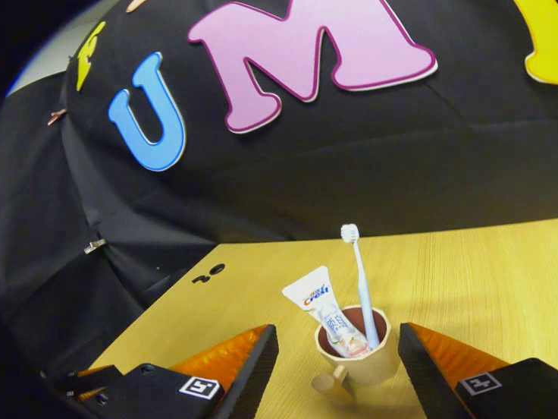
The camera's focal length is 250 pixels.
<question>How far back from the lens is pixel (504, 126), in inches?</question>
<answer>8.5</answer>
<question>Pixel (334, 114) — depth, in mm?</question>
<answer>335</answer>
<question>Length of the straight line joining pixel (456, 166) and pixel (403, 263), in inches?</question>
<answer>8.1</answer>
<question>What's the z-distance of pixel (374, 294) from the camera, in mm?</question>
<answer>336</answer>
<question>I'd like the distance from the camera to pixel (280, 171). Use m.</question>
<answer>0.454</answer>
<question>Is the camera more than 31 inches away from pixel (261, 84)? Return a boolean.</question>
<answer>False</answer>
